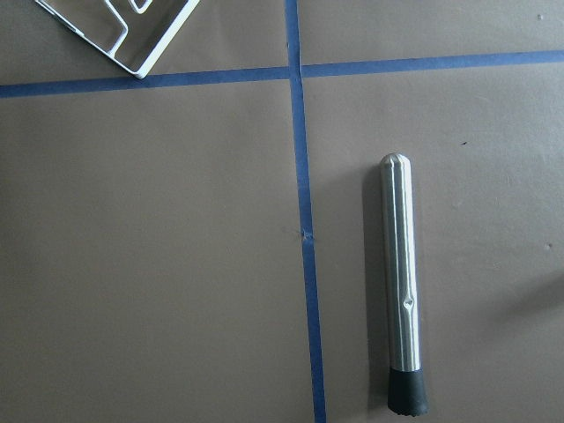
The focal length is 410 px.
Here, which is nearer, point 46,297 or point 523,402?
point 46,297

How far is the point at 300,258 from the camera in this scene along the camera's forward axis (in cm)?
34.0

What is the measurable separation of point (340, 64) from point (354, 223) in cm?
13.0

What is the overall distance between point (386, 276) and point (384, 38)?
0.194 m

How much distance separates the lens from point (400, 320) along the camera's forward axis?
0.328 m

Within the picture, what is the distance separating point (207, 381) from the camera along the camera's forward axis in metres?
0.343

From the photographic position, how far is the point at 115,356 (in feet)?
1.108

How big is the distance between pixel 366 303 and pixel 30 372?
0.928 feet

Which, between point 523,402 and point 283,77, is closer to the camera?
point 283,77

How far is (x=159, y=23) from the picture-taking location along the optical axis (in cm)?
32.2

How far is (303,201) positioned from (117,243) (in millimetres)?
155

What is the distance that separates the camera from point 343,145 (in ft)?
1.106

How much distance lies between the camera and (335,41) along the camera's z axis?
0.332 metres

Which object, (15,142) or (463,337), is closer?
(15,142)

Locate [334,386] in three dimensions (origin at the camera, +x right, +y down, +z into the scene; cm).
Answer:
(4.4, 14.6, 34.8)

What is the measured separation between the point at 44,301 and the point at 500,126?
1.320 ft

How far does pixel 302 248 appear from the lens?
34.0cm

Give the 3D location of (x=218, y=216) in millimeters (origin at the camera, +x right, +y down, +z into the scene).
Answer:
(-53, 2, 335)

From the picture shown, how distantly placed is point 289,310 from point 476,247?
0.547 ft

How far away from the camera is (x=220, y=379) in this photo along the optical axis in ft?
1.125

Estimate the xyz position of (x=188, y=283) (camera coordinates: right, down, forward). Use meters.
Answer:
(-0.078, 0.057, 0.337)
